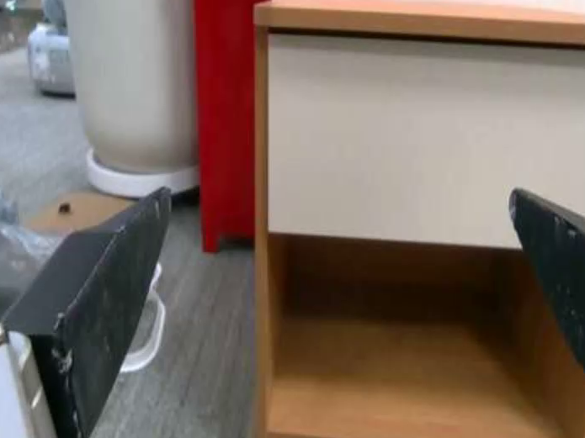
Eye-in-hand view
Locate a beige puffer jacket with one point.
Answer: Not in frame
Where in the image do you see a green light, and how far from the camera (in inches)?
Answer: Can't see any green light
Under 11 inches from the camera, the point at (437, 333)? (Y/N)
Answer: N
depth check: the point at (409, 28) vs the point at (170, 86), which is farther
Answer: point at (170, 86)
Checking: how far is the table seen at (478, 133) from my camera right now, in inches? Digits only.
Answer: 14.4
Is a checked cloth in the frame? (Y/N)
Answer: N
